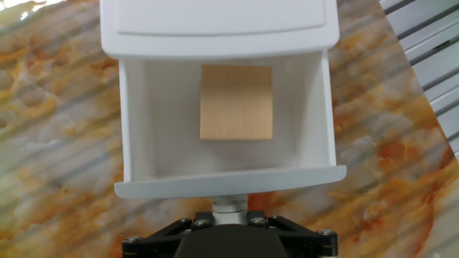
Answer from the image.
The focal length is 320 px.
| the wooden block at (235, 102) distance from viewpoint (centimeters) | 26.7 |
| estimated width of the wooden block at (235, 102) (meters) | 0.059 |
